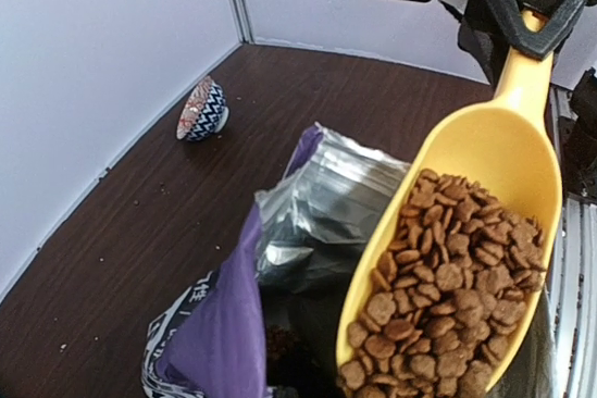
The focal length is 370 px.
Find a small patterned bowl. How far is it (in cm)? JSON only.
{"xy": [206, 111], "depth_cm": 54.2}
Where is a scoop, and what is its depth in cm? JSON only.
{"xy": [493, 141], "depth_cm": 12.5}
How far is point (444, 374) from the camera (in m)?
0.082
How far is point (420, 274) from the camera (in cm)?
9.9
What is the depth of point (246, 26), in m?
0.845
